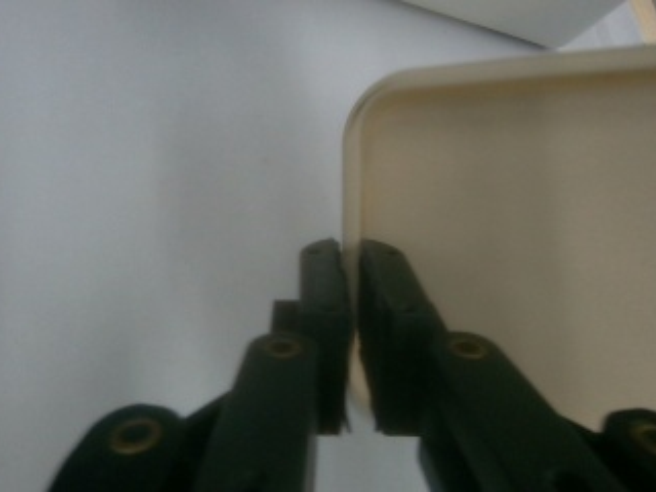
(1) Pixel (23, 216) to pixel (101, 48), how far?
1: 25 mm
2: 14 mm
3: 81 mm
4: 45 mm
Solution: 3
(2) How much distance separates the camera from pixel (616, 23)?
1: 371 mm
2: 117 mm
3: 208 mm
Solution: 1
(3) Tell me how far into the scene pixel (603, 33) sits, measured from the camera.
1: 358 mm
2: 782 mm
Solution: 1
(4) Order pixel (78, 249) and pixel (101, 48) by distance to the camera: which is closest?
1: pixel (101, 48)
2: pixel (78, 249)
Solution: 2
